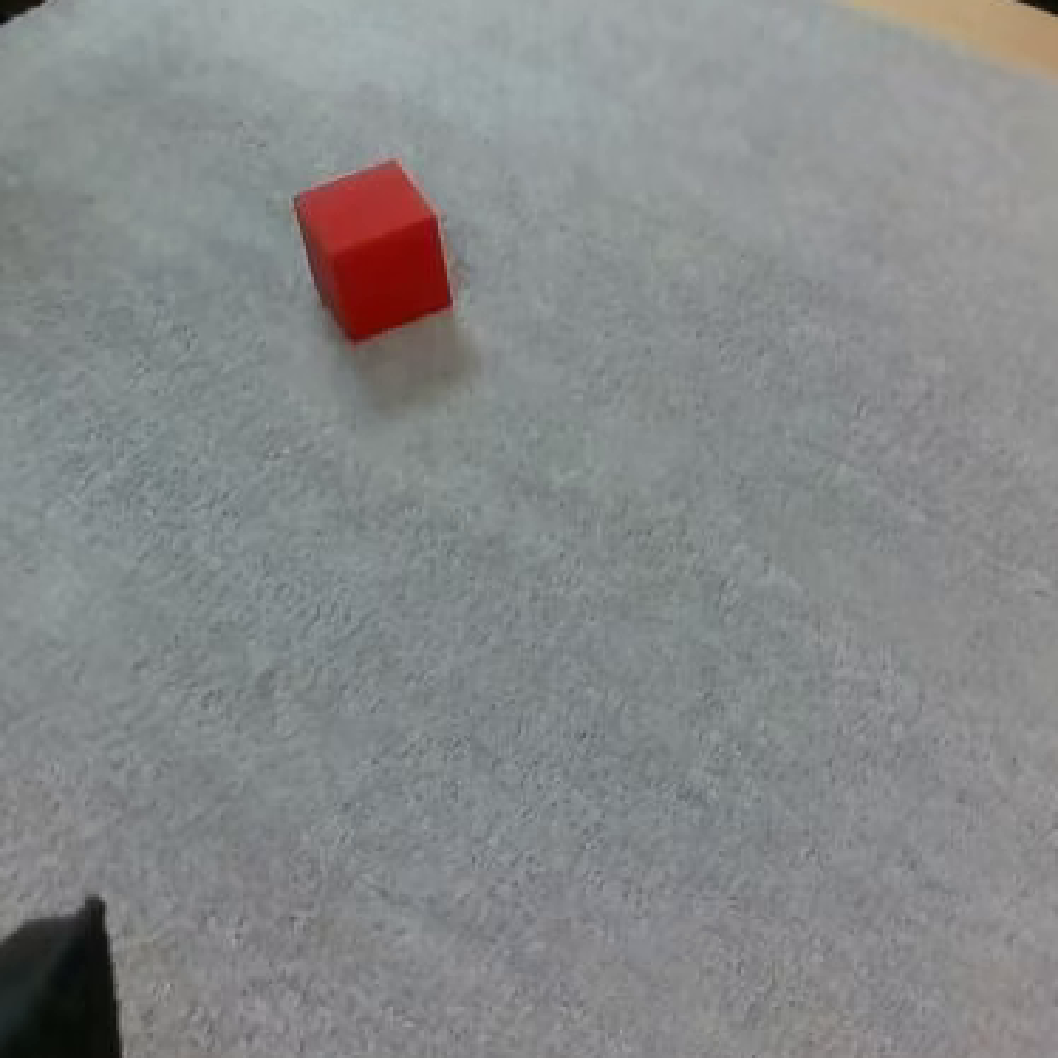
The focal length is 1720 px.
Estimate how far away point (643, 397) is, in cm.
57.1
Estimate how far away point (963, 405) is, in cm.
54.9
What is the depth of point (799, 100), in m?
0.657
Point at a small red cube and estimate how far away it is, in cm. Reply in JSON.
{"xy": [369, 227], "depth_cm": 57.6}
